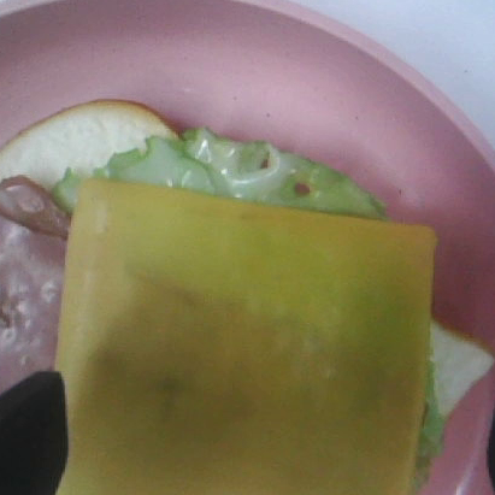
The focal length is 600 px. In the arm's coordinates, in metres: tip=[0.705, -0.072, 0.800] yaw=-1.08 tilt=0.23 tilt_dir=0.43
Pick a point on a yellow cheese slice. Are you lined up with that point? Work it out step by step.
Yellow cheese slice: pixel (241, 361)
Spot straight below the gripper: (278, 389)
Offset right in the picture ≈ -0.008 m
Offset up in the picture ≈ 0.006 m
Picture right, in the arm's axes = (cos(yaw), sin(yaw)) = (cos(-1.08), sin(-1.08)) = (0.471, -0.882)
Picture up, in the arm's axes = (-sin(yaw), cos(yaw)) = (0.882, 0.471)
Move = offset right × picture right + offset up × picture up = -0.008 × (0.471, -0.882) + 0.006 × (0.882, 0.471) = (0.002, 0.010) m
Goal = tip + move = (0.705, -0.072) + (0.002, 0.010) = (0.707, -0.062) m
Length of the move = √(0.002² + 0.010²) = 0.010 m
Lined up (within 0.02 m)? 0.010 < 0.02, so yes
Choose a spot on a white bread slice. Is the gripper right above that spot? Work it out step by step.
White bread slice: pixel (78, 139)
Spot straight below the gripper: (278, 389)
Offset right in the picture ≈ -0.048 m
Offset up in the picture ≈ 0.056 m
Picture right, in the arm's axes = (cos(yaw), sin(yaw)) = (cos(-1.08), sin(-1.08)) = (0.471, -0.882)
Picture up, in the arm's axes = (-sin(yaw), cos(yaw)) = (0.882, 0.471)
Move = offset right × picture right + offset up × picture up = -0.048 × (0.471, -0.882) + 0.056 × (0.882, 0.471) = (0.027, 0.069) m
Goal = tip + move = (0.705, -0.072) + (0.027, 0.069) = (0.732, -0.003) m
Length of the move = √(0.027² + 0.069²) = 0.074 m
Lined up (within 0.02 m)? 0.074 ≥ 0.02, so no
